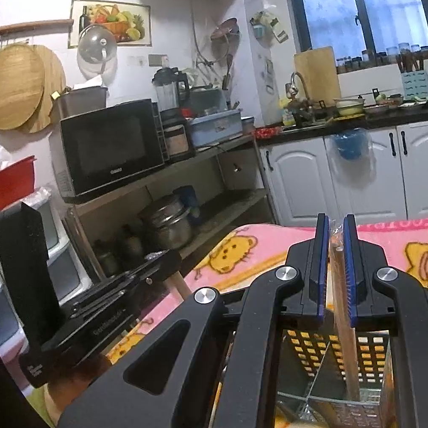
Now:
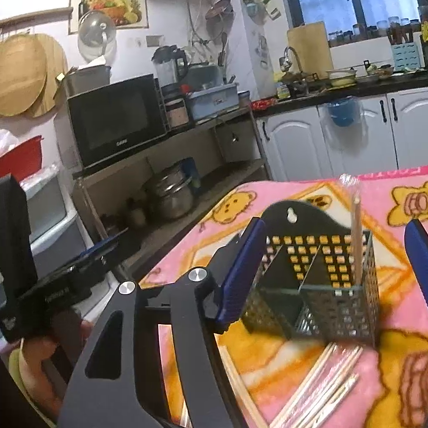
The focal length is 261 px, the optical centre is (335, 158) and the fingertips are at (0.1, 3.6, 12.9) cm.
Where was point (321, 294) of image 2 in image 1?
[330, 403]
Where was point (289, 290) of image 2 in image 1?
[294, 396]
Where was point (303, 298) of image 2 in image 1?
[309, 403]
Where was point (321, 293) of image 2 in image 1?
[331, 402]
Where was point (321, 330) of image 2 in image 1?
[327, 421]
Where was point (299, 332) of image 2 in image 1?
[303, 419]
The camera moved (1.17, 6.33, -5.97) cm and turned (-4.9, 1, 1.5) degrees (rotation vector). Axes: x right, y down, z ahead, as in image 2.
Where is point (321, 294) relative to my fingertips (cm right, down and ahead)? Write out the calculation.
In image 1: (330, 403)
Lens distortion: too large to triangulate
Estimated depth ~ 21.6 cm
Right of the camera ~ -1.3 cm
Down from the camera ~ 12.5 cm
From the fingertips = (right, down, depth) - fingertips = (-1.3, 12.5, 21.6) - (0.1, 3.6, 12.9) = (-1.4, 8.9, 8.7) cm
Would closing now pinch that exact spot? no
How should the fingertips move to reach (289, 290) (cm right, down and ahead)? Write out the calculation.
In image 1: (294, 396)
Lens distortion: too large to triangulate
Estimated depth ~ 22.8 cm
Right of the camera ~ -4.5 cm
Down from the camera ~ 12.8 cm
From the fingertips = (right, down, depth) - fingertips = (-4.5, 12.8, 22.8) - (0.1, 3.6, 12.9) = (-4.6, 9.2, 9.9) cm
Would closing now pinch that exact spot? no
